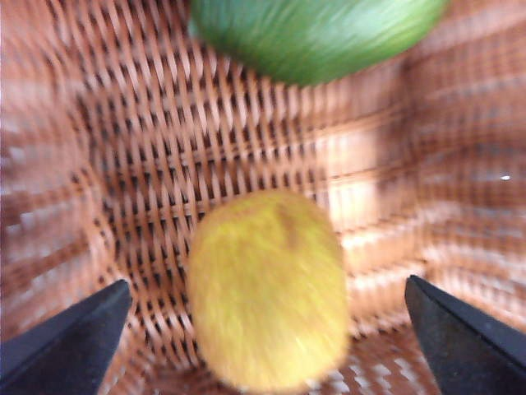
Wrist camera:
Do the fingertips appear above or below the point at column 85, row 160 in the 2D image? below
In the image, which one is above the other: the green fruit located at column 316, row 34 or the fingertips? the green fruit located at column 316, row 34
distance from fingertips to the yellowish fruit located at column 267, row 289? 0.013 meters
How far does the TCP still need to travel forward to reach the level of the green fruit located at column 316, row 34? 0.011 meters
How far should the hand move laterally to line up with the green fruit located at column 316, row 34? 0.013 meters to the right
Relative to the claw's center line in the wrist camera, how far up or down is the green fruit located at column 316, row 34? 0.077 meters up
